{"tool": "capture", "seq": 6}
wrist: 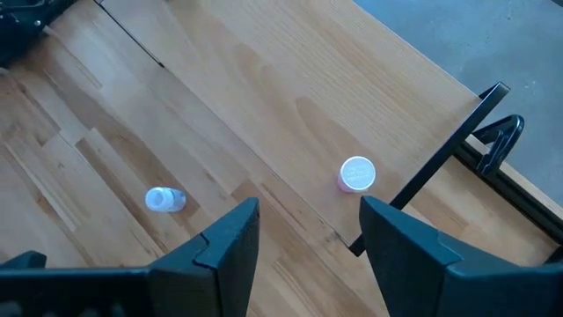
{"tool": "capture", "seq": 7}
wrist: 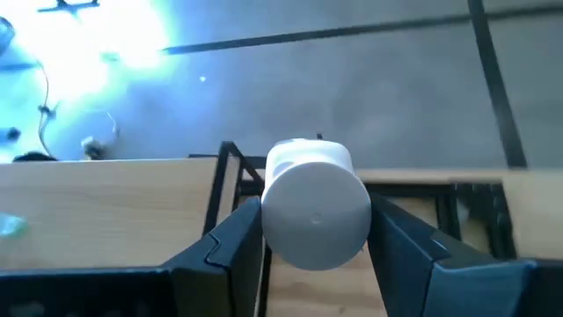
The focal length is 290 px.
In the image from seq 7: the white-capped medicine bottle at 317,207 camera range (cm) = 9.6
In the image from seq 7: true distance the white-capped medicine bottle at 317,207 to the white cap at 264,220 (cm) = 1.8
